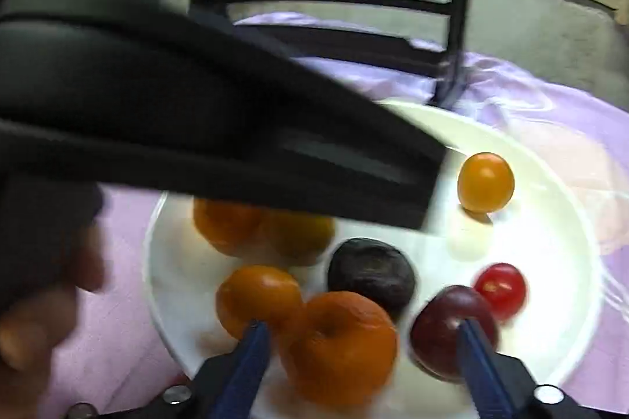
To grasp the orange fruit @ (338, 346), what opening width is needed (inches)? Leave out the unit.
1.7

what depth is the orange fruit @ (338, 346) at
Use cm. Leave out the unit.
12.0

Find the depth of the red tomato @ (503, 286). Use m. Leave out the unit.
0.156

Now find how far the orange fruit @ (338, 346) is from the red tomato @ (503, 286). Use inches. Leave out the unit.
3.3

